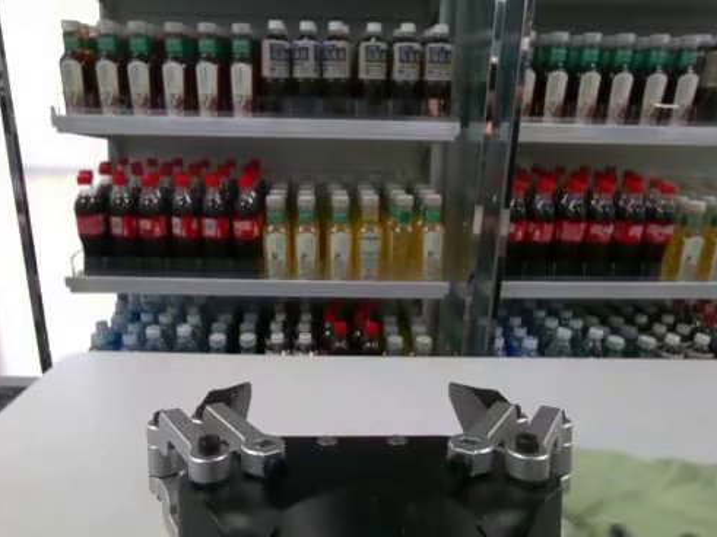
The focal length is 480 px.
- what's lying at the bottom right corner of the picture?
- green fabric
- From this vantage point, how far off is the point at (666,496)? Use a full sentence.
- The distance between the camera and the point at (666,496) comes out to 381 millimeters.
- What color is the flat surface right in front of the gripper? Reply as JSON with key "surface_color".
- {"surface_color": "white"}
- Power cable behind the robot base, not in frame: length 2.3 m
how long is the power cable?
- 2.3 m
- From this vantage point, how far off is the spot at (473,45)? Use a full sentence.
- The picture puts the spot at (473,45) at a depth of 1005 millimeters.
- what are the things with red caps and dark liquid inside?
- They are bottles of what looks like cola.
